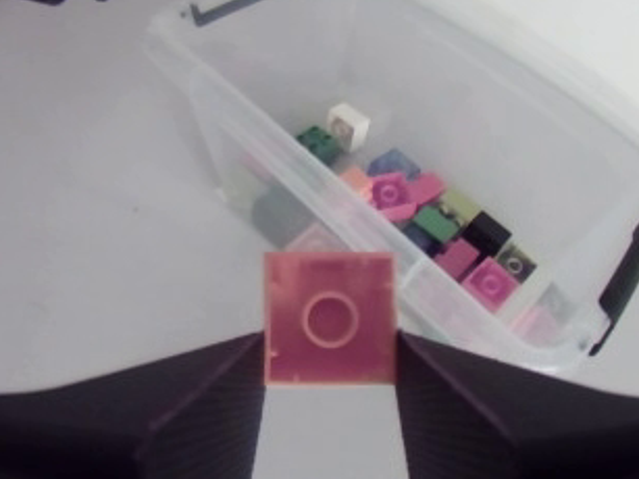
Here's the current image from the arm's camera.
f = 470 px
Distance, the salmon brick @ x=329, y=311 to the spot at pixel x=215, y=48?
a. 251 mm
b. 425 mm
a.

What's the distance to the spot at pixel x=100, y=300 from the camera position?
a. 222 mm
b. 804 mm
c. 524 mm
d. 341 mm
d.

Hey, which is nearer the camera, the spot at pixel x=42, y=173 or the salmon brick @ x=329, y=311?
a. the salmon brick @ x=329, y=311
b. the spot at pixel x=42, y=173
a.

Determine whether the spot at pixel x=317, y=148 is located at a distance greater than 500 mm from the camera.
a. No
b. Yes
a.

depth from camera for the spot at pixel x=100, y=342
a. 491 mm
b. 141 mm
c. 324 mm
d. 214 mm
c.

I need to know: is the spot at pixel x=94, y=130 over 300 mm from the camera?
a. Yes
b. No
a.

